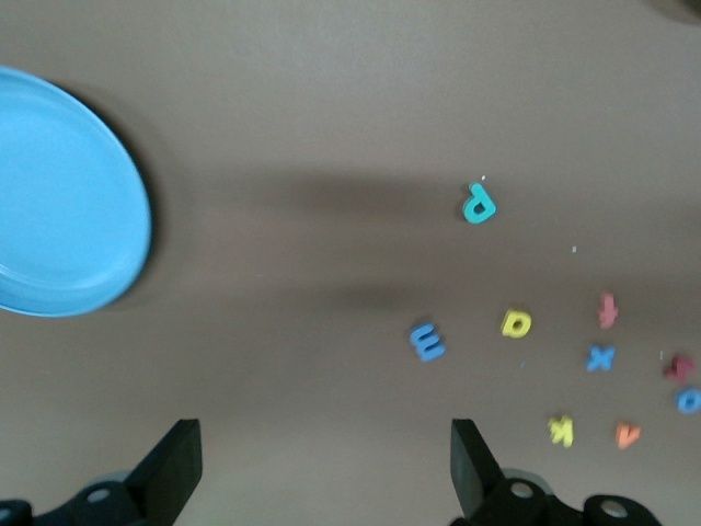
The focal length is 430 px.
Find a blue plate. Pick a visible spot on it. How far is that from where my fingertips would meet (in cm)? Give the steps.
Where the fingertips would meet: pixel (327, 428), depth: about 16.4 cm
Blue plate: pixel (73, 202), depth: about 34.8 cm
Ahead = object depth - fingertip depth = 34.8 - 16.4 = 18.4 cm
Right of the fingertips: about -22.1 cm
Down from the fingertips: about -11.7 cm
Total distance = sqrt(ahead^2 + right^2 + down^2) = sqrt(18.4^2 + (-22.1)^2 + (-11.7)^2) = 31.0 cm
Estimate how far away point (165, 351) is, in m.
0.41
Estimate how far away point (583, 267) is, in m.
0.39
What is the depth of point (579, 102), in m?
0.34
